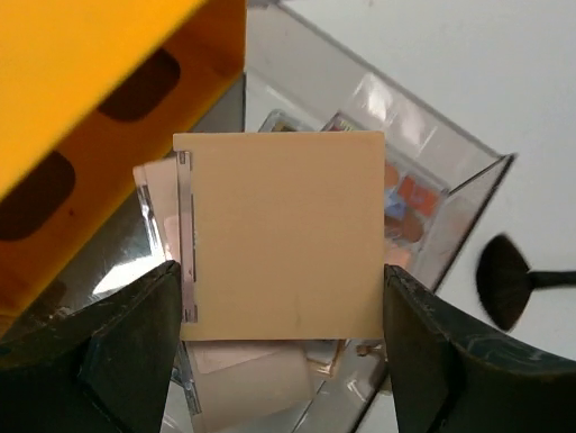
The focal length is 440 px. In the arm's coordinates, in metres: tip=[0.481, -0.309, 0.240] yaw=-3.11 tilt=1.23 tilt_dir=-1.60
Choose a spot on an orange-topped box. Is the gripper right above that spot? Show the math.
Orange-topped box: at (72, 74)
Spot straight below the gripper: (283, 274)
Offset right in the picture ≈ -0.073 m
Offset up in the picture ≈ 0.061 m
Picture right, in the arm's axes = (cos(yaw), sin(yaw)) = (cos(-3.11), sin(-3.11)) = (-1.000, -0.032)
Picture up, in the arm's axes = (-sin(yaw), cos(yaw)) = (0.032, -1.000)
Move = offset right · picture right + offset up · picture up = -0.073 · (-1.000, -0.032) + 0.061 · (0.032, -1.000) = (0.075, -0.059) m
New position = tip + move = (0.481, -0.309) + (0.075, -0.059) = (0.556, -0.368) m
Length of the move = √(0.075² + (-0.059)²) = 0.095 m
Lined up (within 0.02 m)? 0.095 ≥ 0.02, so no
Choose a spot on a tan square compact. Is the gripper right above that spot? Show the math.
Tan square compact: at (285, 232)
Spot straight below the gripper: (283, 274)
Offset right in the picture ≈ -0.001 m
Offset up in the picture ≈ 0.010 m
Picture right, in the arm's axes = (cos(yaw), sin(yaw)) = (cos(-3.11), sin(-3.11)) = (-1.000, -0.032)
Picture up, in the arm's axes = (-sin(yaw), cos(yaw)) = (0.032, -1.000)
Move = offset right · picture right + offset up · picture up = -0.001 · (-1.000, -0.032) + 0.010 · (0.032, -1.000) = (0.001, -0.010) m
New position = tip + move = (0.481, -0.309) + (0.001, -0.010) = (0.482, -0.319) m
Length of the move = √(0.001² + (-0.010)²) = 0.010 m
Lined up (within 0.02 m)? 0.010 < 0.02, so yes
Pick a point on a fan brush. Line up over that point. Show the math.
Fan brush: at (503, 279)
Spot straight below the gripper: (283, 274)
Offset right in the picture ≈ 0.212 m
Offset up in the picture ≈ 0.049 m
Picture right, in the arm's axes = (cos(yaw), sin(yaw)) = (cos(-3.11), sin(-3.11)) = (-1.000, -0.032)
Picture up, in the arm's axes = (-sin(yaw), cos(yaw)) = (0.032, -1.000)
Move = offset right · picture right + offset up · picture up = 0.212 · (-1.000, -0.032) + 0.049 · (0.032, -1.000) = (-0.210, -0.056) m
New position = tip + move = (0.481, -0.309) + (-0.210, -0.056) = (0.271, -0.365) m
Length of the move = √((-0.210)² + (-0.056)²) = 0.217 m
Already lined up (within 0.02 m)? 0.217 ≥ 0.02, so no
